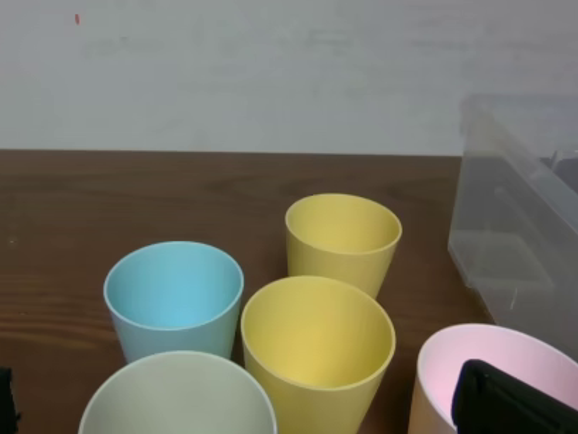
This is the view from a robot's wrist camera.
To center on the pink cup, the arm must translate right.
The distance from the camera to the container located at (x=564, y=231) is 8.8 inches.
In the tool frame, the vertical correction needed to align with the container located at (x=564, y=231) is 1.2 inches down.
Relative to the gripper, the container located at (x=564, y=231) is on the right.
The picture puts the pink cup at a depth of 8.7 inches.
